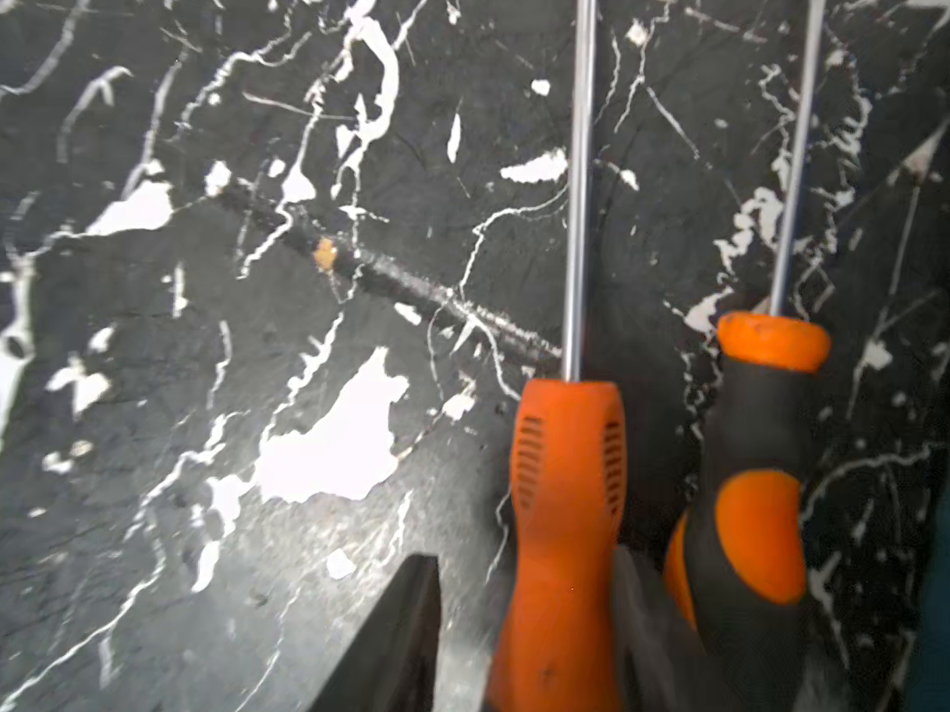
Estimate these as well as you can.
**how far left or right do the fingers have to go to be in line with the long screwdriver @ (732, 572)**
36 mm to the right

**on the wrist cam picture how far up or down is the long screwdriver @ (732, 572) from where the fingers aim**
4 mm up

